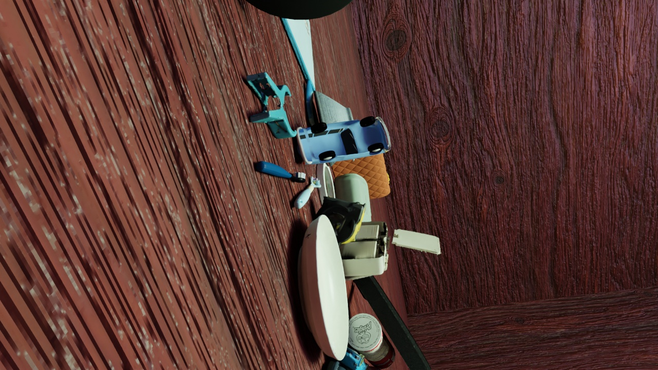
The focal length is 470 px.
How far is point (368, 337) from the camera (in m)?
0.732
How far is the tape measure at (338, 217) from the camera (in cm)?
71.0
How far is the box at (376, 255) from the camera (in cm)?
76.3
